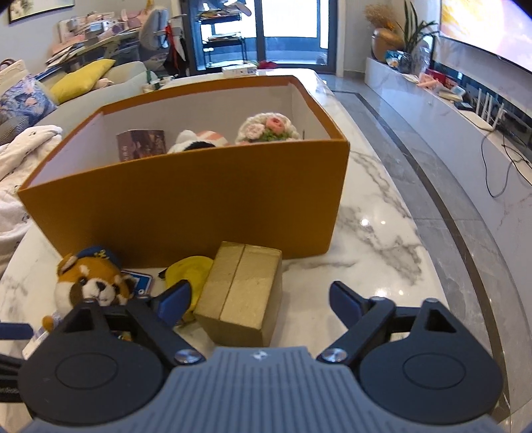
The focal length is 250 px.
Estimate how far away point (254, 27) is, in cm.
207.2
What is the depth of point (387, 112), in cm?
154.1
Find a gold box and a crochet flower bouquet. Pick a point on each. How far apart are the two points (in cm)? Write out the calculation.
Gold box: pixel (243, 293), depth ≈ 14.4 cm
Crochet flower bouquet: pixel (266, 128), depth ≈ 21.1 cm
Offset across the image ≈ 12.7 cm
Depth offset = 21.1 − 14.4 = 6.7 cm
Total distance = √(offset across the image² + depth offset²) = √(12.7² + 6.7²) = 14.4 cm
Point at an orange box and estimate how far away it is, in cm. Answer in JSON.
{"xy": [199, 200], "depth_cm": 17.1}
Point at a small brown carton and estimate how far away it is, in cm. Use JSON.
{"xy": [141, 145], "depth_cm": 28.1}
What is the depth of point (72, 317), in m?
0.064
